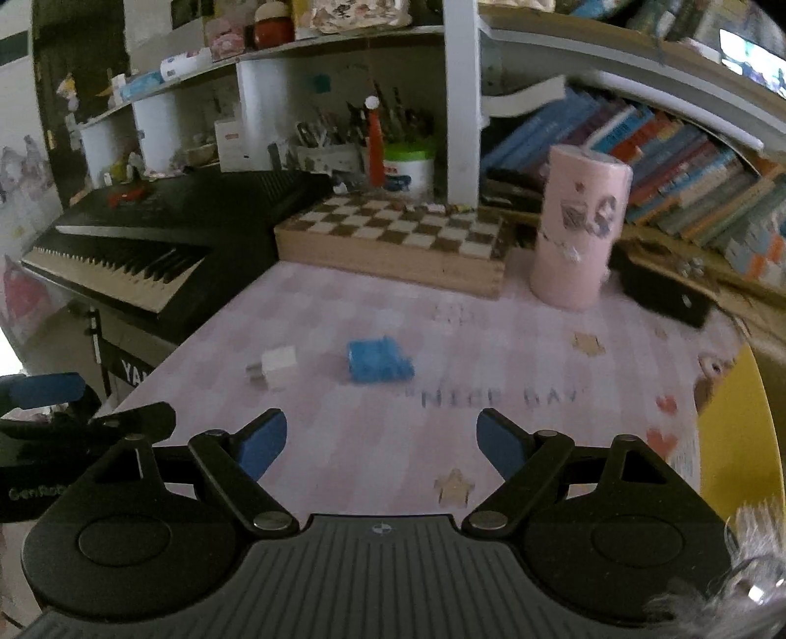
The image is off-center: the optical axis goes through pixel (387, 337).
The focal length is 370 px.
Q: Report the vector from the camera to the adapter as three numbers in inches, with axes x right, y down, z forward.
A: (-3.1, 1.2, 10.9)
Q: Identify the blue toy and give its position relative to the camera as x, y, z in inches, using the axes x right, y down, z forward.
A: (0.0, 1.0, 11.2)
